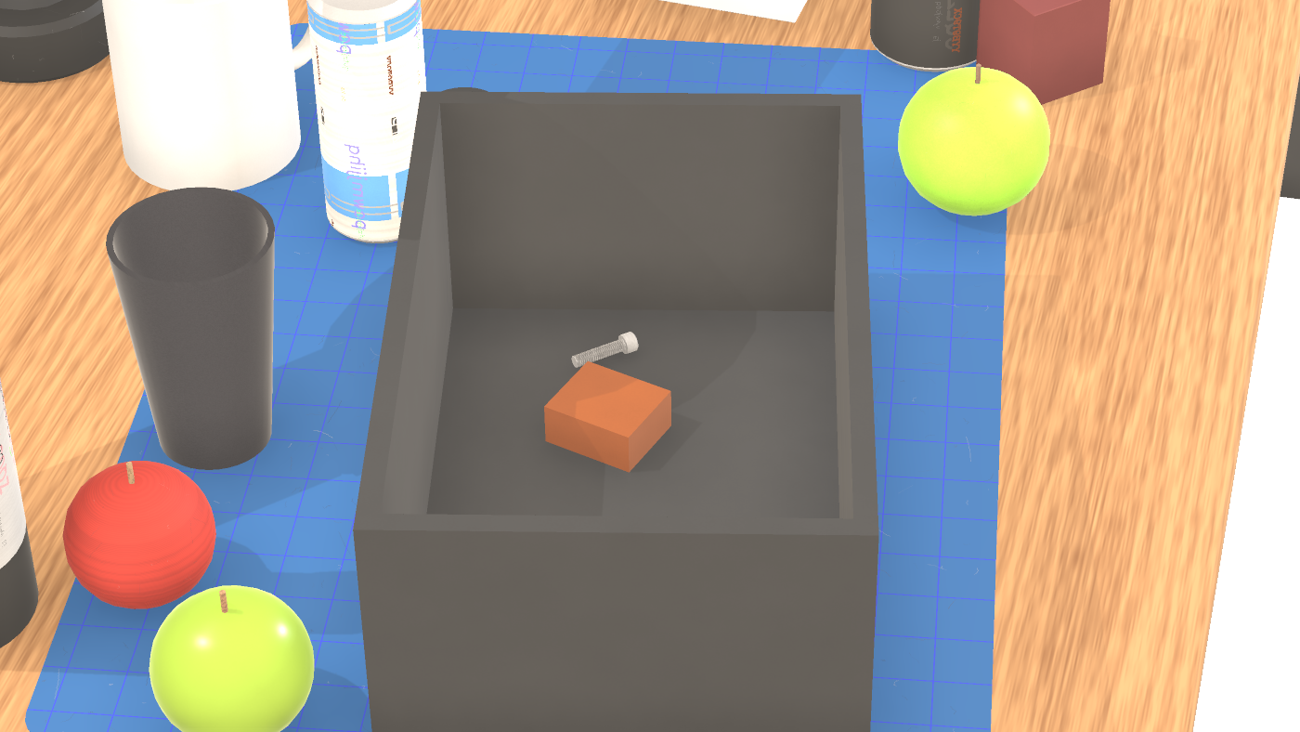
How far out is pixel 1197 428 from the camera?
143.3cm

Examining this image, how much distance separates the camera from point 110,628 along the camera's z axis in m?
1.338

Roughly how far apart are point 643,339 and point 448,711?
0.910 feet

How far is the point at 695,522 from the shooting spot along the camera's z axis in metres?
1.205

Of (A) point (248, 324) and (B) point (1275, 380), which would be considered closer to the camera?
(A) point (248, 324)

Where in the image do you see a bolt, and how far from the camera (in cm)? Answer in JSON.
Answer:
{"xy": [607, 349], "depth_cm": 146.7}

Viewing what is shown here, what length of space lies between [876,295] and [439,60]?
0.303 meters

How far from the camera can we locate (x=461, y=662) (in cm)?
124.6

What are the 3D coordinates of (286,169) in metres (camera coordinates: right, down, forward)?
(-0.184, -0.099, 1.600)

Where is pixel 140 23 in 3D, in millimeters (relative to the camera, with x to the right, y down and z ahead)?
(-246, -165, 1528)

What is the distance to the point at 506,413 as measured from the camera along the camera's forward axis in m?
1.442

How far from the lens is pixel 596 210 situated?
4.808ft

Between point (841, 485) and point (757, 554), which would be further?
point (841, 485)

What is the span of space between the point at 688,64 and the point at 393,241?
8.45 inches

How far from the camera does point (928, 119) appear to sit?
5.009ft

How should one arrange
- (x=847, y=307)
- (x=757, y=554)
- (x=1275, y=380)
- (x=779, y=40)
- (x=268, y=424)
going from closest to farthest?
(x=757, y=554), (x=847, y=307), (x=268, y=424), (x=779, y=40), (x=1275, y=380)

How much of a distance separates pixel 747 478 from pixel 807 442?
37mm

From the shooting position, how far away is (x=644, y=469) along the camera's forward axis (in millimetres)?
1410
